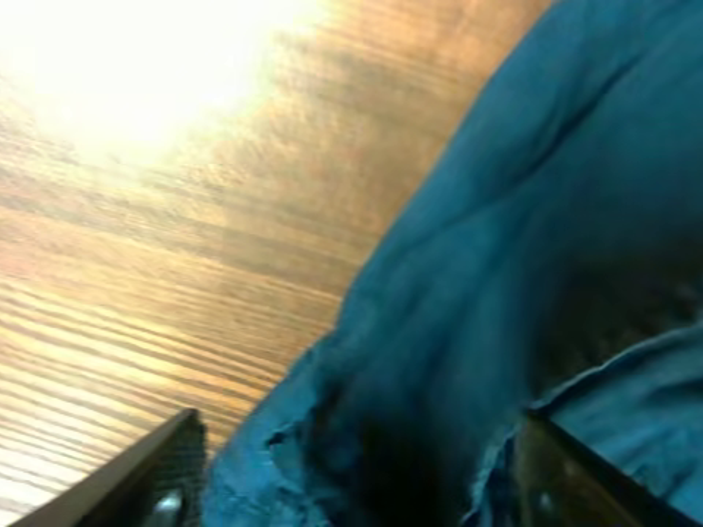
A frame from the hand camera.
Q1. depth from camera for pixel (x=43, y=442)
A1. approximately 21.2 cm

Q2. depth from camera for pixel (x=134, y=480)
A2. approximately 6.7 cm

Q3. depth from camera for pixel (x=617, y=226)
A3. approximately 16.6 cm

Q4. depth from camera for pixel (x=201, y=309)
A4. approximately 18.6 cm

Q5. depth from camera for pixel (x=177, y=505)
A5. approximately 8.3 cm

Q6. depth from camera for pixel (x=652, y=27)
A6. approximately 14.4 cm

